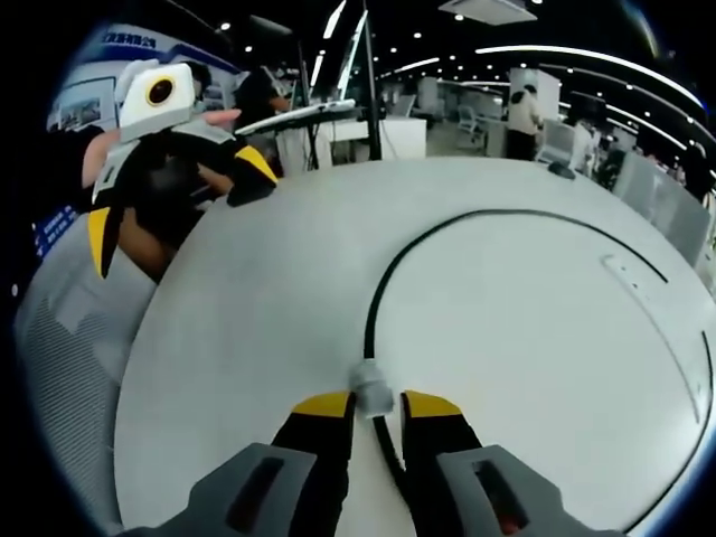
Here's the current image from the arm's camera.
Query: Okay, the spot at pixel x=399, y=172 versus the spot at pixel x=231, y=258: which one's closer to the camera?
Result: the spot at pixel x=231, y=258
Query: What is the distance between the camera and the spot at pixel x=442, y=224? Answer in cm.
Result: around 26.0 centimeters
Query: Please compute the straight-line distance between the spot at pixel x=224, y=455 and the spot at pixel x=399, y=172. Answer in cm.
Result: around 47.7 centimeters
Query: For my depth test, please say which of the spot at pixel x=215, y=326 and the spot at pixel x=260, y=203 is the farther object.
Result: the spot at pixel x=260, y=203
Query: How far off is the spot at pixel x=224, y=455 from whoever took this picture? Answer in cm.
Result: around 9.5 centimeters
